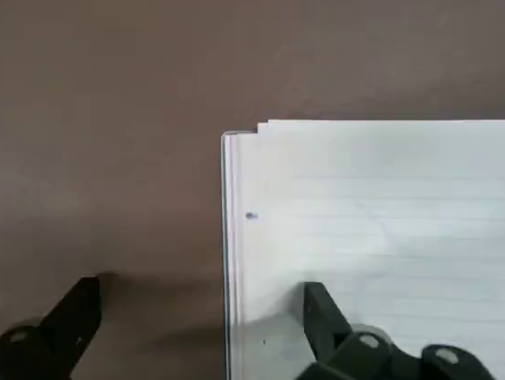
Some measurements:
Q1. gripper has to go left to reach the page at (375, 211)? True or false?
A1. False

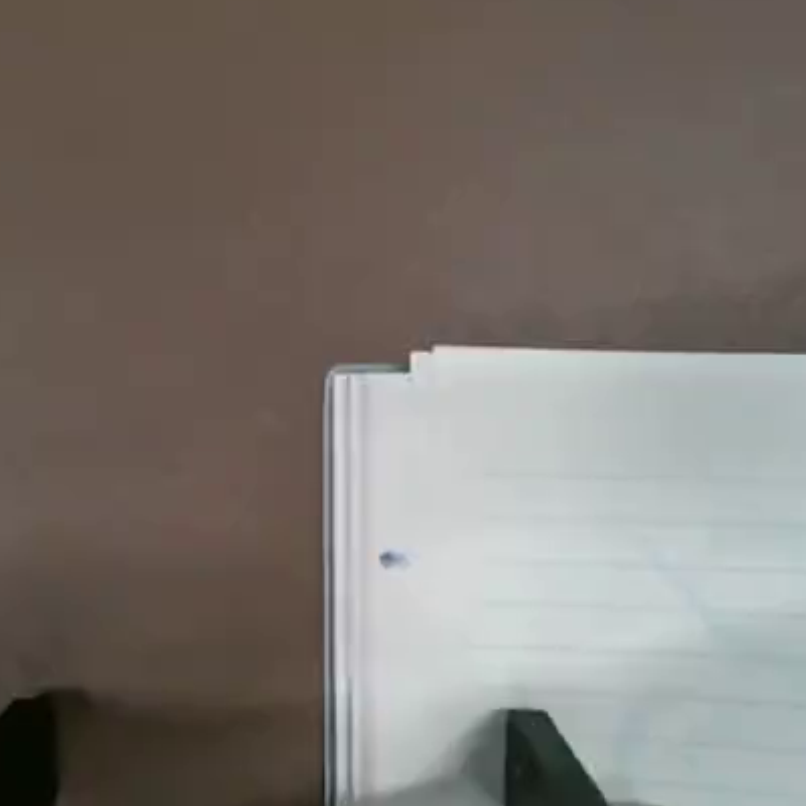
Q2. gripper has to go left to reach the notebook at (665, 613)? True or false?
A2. False

